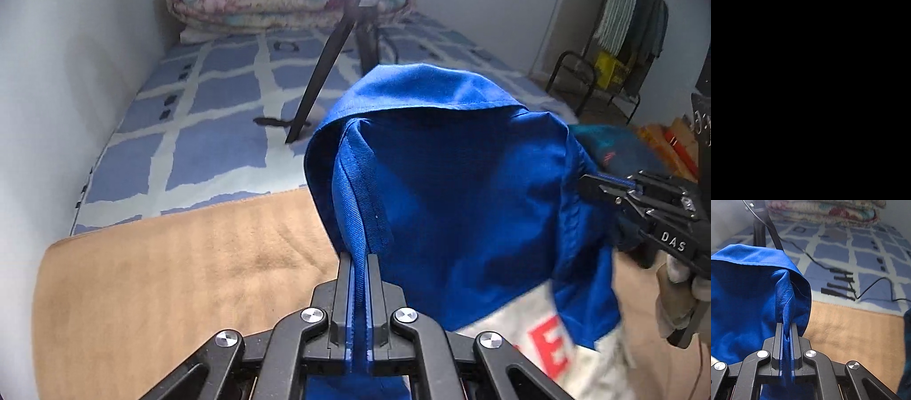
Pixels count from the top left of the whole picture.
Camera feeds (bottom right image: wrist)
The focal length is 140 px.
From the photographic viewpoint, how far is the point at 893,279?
38.2 cm

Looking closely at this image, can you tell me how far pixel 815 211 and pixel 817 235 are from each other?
23.6 cm

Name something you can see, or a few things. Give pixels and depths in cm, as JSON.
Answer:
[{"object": "folded floral quilt", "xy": [829, 202], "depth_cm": 61.0}]

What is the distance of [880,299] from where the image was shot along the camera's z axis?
30.7cm

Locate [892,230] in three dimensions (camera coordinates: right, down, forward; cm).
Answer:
(65.2, -50.4, 83.5)

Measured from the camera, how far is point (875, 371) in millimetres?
177

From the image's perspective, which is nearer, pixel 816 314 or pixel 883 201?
pixel 816 314

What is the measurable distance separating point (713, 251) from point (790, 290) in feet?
1.823

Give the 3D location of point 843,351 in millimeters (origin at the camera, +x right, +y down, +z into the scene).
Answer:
(52, 78, 201)

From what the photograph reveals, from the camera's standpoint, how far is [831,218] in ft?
2.231

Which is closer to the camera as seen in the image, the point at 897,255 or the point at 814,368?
the point at 814,368

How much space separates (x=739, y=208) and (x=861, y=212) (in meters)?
0.690

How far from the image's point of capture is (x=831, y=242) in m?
0.519

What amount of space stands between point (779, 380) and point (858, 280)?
336 millimetres

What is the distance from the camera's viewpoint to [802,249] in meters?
0.455

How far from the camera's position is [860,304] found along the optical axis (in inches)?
11.43

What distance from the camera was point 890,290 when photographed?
1.109 ft

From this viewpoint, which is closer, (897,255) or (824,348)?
(824,348)
